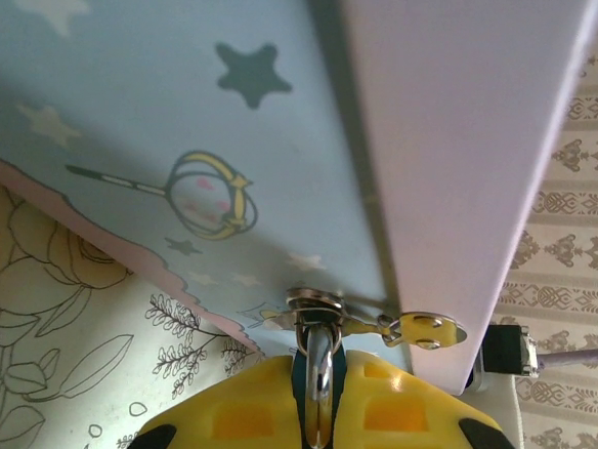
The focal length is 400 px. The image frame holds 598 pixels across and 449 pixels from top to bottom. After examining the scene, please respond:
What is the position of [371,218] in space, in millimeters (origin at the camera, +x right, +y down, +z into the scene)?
(11, -1, 59)

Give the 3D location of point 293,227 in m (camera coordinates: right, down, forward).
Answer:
(-0.001, 0.000, 0.064)

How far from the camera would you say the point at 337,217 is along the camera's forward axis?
0.060 meters

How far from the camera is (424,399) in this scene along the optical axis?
6.9 centimetres

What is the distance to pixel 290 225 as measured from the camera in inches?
2.52

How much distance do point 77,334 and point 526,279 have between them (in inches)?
25.09

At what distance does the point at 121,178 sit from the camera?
0.062 m

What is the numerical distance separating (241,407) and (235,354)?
8.2 cm

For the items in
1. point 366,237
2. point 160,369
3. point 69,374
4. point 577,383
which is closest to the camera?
point 366,237

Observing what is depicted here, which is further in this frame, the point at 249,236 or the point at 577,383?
the point at 577,383

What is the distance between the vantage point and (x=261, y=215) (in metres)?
0.063

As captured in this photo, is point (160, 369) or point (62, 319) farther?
point (160, 369)

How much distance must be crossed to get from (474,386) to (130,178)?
176 millimetres

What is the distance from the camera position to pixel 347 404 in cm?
6.8

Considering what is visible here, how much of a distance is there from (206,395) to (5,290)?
40 mm

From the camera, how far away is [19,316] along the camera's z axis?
0.074 m

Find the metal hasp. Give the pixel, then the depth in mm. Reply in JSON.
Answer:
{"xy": [310, 302], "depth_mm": 83}

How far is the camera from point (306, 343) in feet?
0.264
